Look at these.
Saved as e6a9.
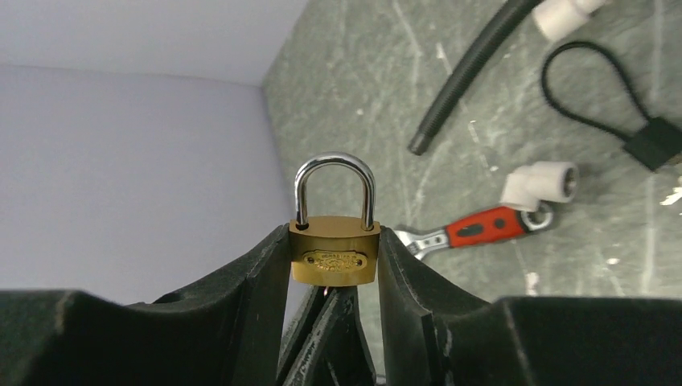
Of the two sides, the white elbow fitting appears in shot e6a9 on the right.
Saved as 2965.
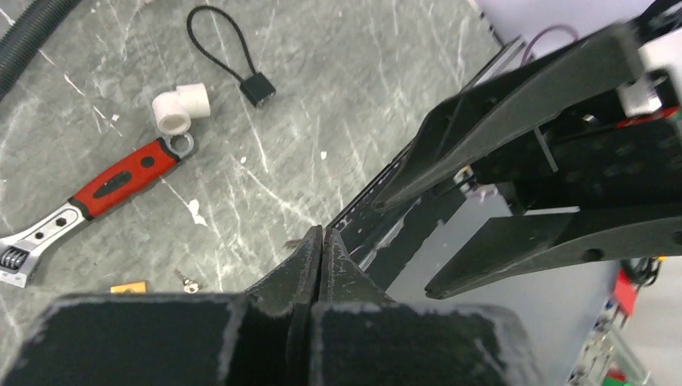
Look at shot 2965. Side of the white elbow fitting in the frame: left.
